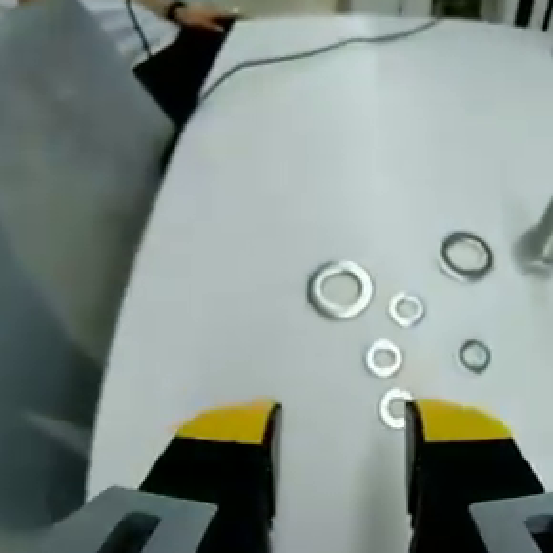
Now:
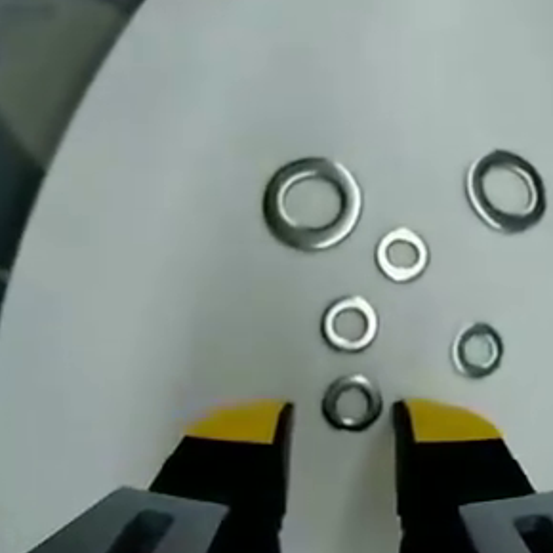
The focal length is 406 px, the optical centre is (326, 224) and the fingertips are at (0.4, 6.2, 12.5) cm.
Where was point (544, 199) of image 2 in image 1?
[491, 254]
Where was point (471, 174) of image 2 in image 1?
[439, 250]
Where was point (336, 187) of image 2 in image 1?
[353, 276]
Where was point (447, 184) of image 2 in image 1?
[424, 259]
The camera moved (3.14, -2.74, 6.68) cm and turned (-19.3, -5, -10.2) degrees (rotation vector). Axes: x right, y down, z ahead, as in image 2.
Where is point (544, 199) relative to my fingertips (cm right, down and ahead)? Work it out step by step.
Same point in image 1: (491, 254)
Lens distortion: too large to triangulate
Depth: about 14.7 cm
Right of the camera: about 8.8 cm
Down from the camera: about -1.0 cm
Offset = (right, down, depth) - fingertips = (8.8, -1.0, 14.7) - (0.4, 6.2, 12.5) = (8.4, -7.2, 2.2) cm
Is that point where the fingertips would close? no
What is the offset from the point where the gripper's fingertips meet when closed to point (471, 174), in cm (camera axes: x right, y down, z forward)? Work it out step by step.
Same point in image 1: (439, 250)
Lens distortion: too large to triangulate
Depth: about 15.0 cm
Right of the camera: about 5.7 cm
Down from the camera: about -2.0 cm
Offset = (right, down, depth) - fingertips = (5.7, -2.0, 15.0) - (0.4, 6.2, 12.5) = (5.3, -8.2, 2.5) cm
Is that point where the fingertips would close? no
